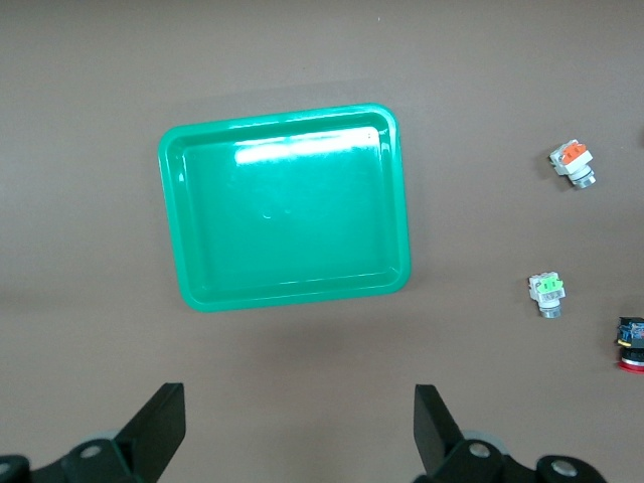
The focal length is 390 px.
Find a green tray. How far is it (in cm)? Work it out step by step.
Position in the image: (287, 213)
Edge pixels: (169, 222), (404, 195)
Span in the image = sqrt((404 - 169)**2 + (222 - 195)**2) = 237 px
Real span ~ 32.8 cm
Distance = focal length * real span / span in the image = 390 * 32.8 / 237 = 54.0 cm
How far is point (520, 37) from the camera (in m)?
0.534
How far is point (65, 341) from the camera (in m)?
0.610
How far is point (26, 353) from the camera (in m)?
0.615
